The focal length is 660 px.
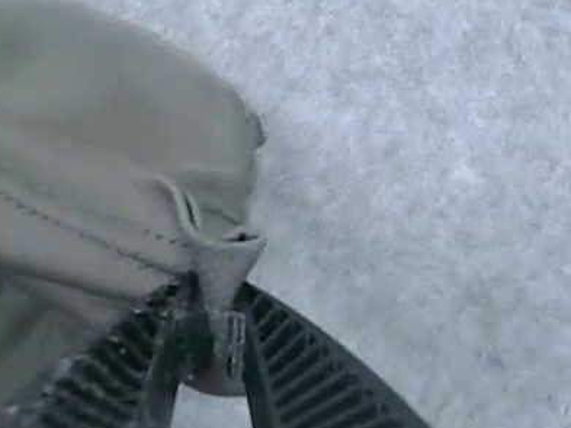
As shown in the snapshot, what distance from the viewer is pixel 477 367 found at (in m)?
0.306

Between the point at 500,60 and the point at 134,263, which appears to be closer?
the point at 134,263

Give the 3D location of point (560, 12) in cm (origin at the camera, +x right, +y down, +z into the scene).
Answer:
(13.4, -9.9, 32.6)

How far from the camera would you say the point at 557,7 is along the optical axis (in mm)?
326

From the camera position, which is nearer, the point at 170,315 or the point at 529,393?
the point at 170,315

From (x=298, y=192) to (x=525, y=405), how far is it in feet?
0.480

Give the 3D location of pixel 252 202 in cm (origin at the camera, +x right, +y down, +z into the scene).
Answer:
(-1.4, -0.5, 27.7)

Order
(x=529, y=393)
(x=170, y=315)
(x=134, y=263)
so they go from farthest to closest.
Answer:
(x=529, y=393), (x=134, y=263), (x=170, y=315)

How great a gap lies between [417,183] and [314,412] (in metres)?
0.217

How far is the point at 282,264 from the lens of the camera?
0.920 ft

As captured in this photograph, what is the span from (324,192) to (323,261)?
0.099 ft

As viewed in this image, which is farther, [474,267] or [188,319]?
[474,267]

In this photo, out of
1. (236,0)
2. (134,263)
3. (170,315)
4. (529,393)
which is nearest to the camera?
(170,315)

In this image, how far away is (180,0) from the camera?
0.270 m

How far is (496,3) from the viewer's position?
1.038 feet

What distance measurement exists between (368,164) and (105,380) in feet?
0.691

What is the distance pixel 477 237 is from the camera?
30.9cm

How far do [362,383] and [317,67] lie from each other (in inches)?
8.17

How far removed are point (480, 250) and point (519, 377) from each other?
62 millimetres

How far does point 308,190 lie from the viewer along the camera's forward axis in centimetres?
28.5

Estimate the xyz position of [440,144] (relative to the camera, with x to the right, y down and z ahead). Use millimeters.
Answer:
(71, -32, 305)

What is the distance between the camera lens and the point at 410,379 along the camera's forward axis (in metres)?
0.296

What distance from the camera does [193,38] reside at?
0.271 metres
